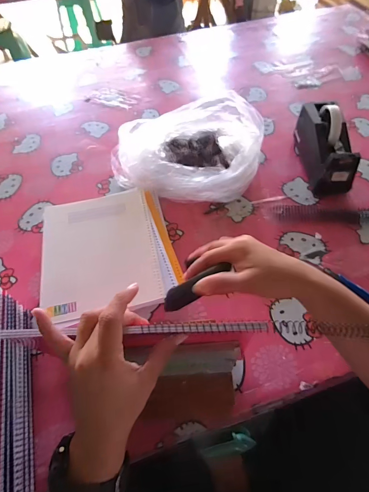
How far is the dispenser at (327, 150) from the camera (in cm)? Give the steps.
Endpoints: (307, 103), (343, 194)
Physical size ≈ 21.1 cm
Size in the image = √((343 - 307)² + (194 - 103)²) = 98 px
Focal length ≈ 300 px
Distance from the camera = focal length · physical size / size in the image = 300 · 21.1 / 98 = 64.6 cm
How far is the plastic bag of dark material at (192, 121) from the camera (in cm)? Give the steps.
Endpoints: (111, 153), (261, 153)
Physical size ≈ 33.2 cm
Size in the image = 261 - 111 = 150 px
Distance from the camera = focal length · physical size / size in the image = 300 · 33.2 / 150 = 66.4 cm
